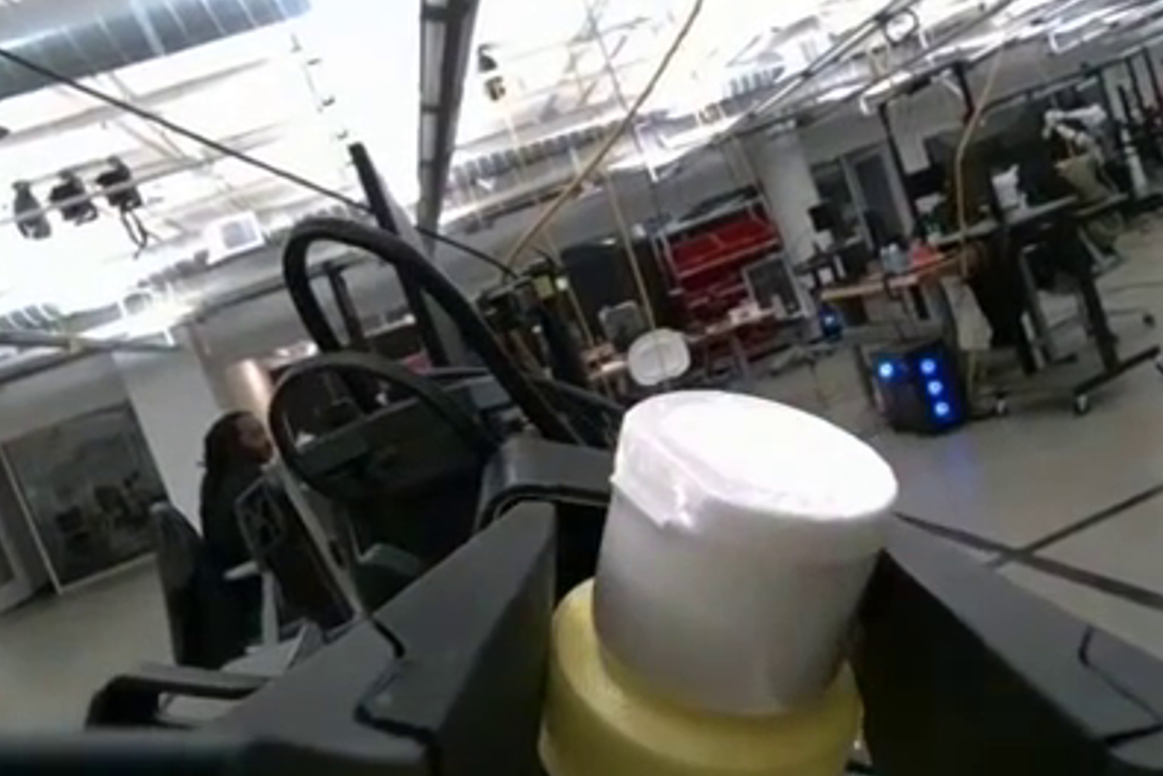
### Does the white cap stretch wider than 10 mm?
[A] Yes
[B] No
[A]

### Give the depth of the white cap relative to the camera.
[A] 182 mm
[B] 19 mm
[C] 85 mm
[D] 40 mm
[C]

